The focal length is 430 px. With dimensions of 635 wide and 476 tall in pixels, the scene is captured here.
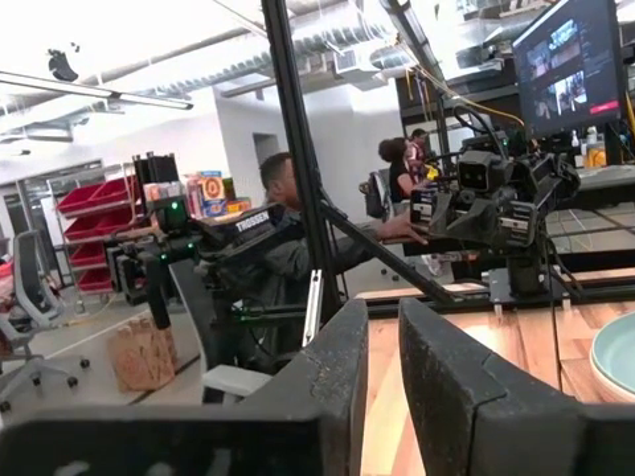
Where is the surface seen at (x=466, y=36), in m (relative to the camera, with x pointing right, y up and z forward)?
(1.665, 2.252, 4.674)

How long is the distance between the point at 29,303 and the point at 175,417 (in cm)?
336.6

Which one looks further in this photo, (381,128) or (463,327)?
(381,128)

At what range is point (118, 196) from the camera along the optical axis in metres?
4.054

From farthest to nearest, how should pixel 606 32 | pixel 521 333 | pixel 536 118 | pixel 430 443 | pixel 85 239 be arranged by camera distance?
pixel 85 239, pixel 536 118, pixel 606 32, pixel 521 333, pixel 430 443

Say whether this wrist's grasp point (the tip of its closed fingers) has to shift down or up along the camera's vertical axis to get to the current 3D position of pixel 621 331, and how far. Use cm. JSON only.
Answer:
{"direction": "down", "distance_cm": 7.0}

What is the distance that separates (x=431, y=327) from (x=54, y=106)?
19.012 feet

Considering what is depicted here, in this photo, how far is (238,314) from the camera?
3.074ft

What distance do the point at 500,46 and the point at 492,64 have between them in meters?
0.211

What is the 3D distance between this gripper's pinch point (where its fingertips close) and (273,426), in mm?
76

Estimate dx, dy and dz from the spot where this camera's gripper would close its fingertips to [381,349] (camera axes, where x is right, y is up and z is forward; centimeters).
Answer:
(8.2, -15.3, 54.9)

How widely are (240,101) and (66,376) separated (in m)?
3.379

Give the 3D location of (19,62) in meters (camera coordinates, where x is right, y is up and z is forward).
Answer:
(-2.785, 1.644, 4.202)

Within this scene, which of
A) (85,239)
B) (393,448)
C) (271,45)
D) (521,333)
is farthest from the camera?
(85,239)

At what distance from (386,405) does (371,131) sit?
4832 mm

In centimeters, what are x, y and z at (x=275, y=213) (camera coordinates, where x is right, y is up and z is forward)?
(-9.9, 5.9, 105.4)

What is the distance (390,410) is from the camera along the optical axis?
0.485 meters

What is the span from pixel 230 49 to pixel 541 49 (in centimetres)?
391.3

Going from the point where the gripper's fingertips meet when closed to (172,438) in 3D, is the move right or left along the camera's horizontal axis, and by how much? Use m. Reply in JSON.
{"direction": "left", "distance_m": 0.030}

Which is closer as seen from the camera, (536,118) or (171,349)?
(536,118)

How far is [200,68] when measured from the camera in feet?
15.248

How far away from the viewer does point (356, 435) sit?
7.5cm

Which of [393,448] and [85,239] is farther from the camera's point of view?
[85,239]

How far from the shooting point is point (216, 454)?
3.5 centimetres

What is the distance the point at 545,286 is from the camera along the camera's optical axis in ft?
2.316

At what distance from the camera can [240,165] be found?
5.132m

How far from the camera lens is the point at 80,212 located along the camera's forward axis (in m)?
4.075
